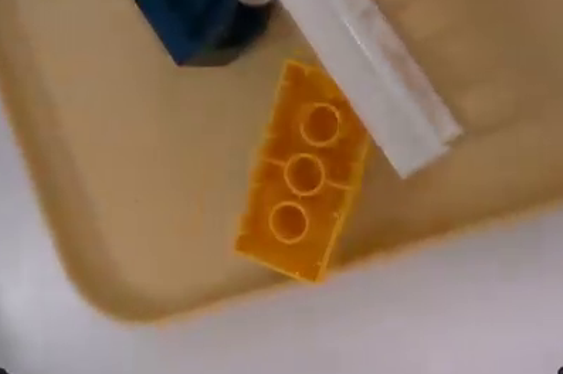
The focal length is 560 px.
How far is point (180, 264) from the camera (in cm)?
21.3
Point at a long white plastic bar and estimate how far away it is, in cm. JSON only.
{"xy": [341, 23], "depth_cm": 14.5}
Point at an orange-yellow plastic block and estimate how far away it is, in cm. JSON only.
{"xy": [305, 169], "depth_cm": 17.4}
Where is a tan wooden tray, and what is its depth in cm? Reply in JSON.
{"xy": [85, 262], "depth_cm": 22.1}
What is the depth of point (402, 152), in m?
0.148
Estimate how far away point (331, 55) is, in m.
0.147
